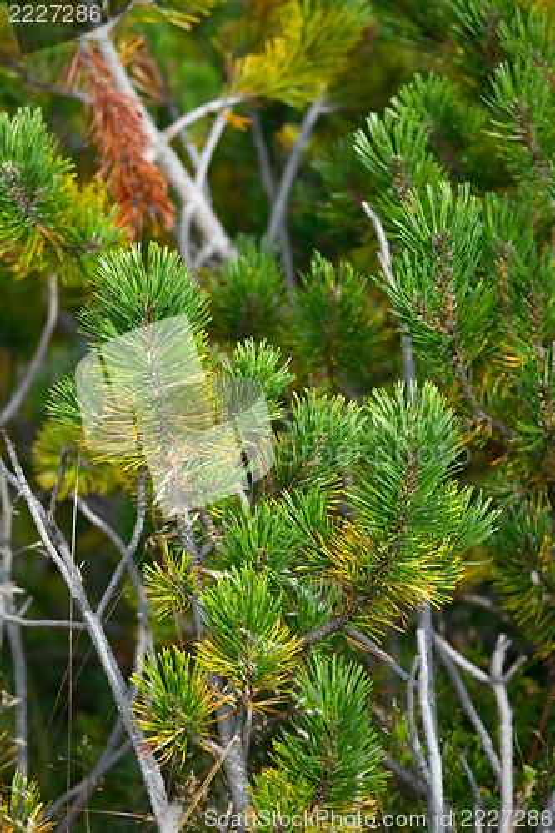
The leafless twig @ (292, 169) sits 124.0 centimetres from the camera.
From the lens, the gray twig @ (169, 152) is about 111.0 centimetres away.
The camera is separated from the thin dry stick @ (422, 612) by 86.1 centimetres.
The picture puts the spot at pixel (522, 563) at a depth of 89.1 centimetres.
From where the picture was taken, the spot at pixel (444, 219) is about 83.8 centimetres away.
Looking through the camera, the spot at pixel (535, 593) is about 89.2 centimetres away.
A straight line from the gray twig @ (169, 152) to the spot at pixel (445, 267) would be 35.1 centimetres long.
